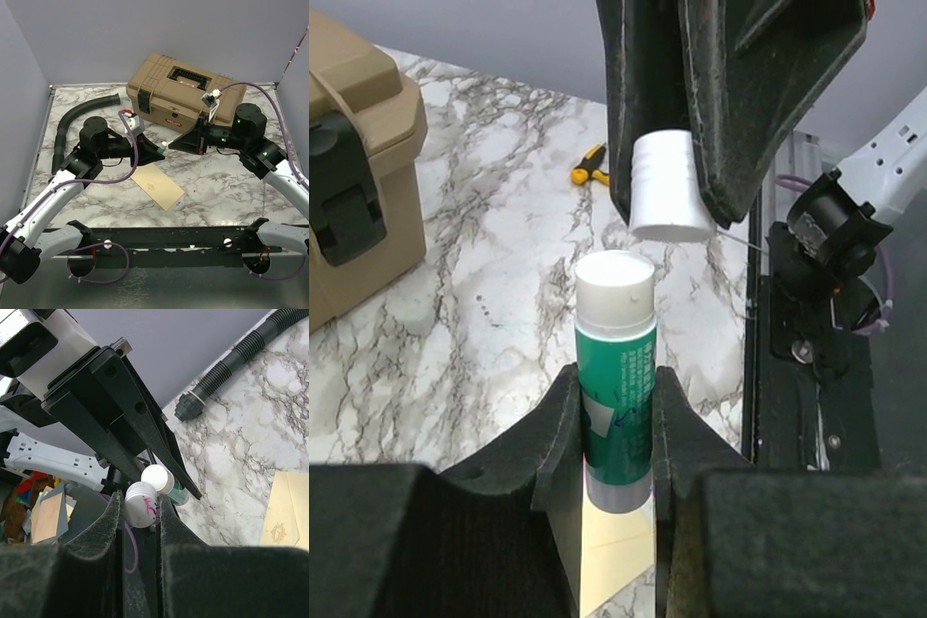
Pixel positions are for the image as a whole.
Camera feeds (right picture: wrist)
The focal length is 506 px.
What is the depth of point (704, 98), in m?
0.102
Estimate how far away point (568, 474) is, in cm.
7.3
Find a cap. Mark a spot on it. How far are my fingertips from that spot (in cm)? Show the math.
Where the fingertips would meet: at (622, 379), depth: about 14.9 cm
Cap: at (668, 193), depth: about 10.6 cm
Forward = object depth - fingertip depth = 10.6 - 14.9 = -4.3 cm
Right of the fingertips: about 1.2 cm
Down from the fingertips: about -4.4 cm
Total distance = sqrt(forward^2 + right^2 + down^2) = sqrt((-4.3)^2 + 1.2^2 + (-4.4)^2) = 6.3 cm
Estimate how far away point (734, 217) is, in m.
0.108
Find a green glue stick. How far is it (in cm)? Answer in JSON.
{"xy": [616, 373], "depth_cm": 11.4}
